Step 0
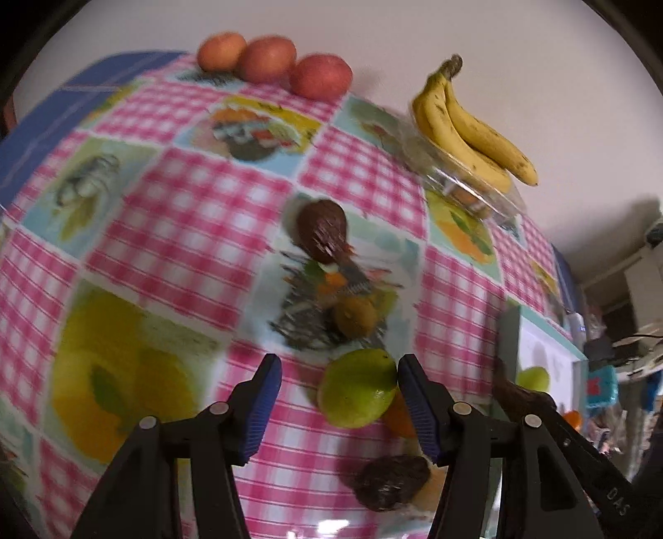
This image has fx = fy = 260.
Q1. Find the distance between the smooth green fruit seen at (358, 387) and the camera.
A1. ~0.112 metres

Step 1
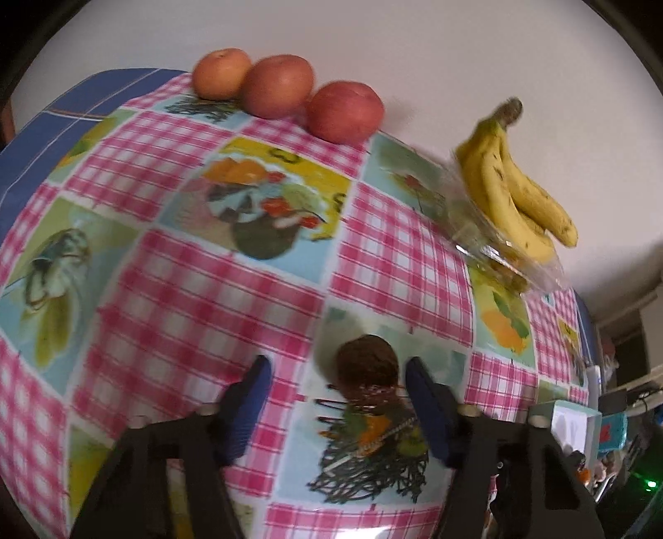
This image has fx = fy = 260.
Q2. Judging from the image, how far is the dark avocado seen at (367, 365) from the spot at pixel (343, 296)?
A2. ~0.052 metres

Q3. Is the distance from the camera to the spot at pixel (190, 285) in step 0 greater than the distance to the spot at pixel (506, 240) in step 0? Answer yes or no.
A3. no

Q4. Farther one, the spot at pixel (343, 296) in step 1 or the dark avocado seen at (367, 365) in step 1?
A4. the spot at pixel (343, 296) in step 1

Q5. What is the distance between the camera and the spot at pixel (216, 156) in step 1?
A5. ~0.165 metres

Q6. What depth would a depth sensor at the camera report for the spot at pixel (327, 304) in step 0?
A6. ~0.167 metres

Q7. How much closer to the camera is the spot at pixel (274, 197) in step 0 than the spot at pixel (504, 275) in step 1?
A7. 0.052 metres

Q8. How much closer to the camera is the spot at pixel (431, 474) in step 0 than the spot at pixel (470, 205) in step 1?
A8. 0.033 metres

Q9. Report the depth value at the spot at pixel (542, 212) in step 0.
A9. ~0.382 metres

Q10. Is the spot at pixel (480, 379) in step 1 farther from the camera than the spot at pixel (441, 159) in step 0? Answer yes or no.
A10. no

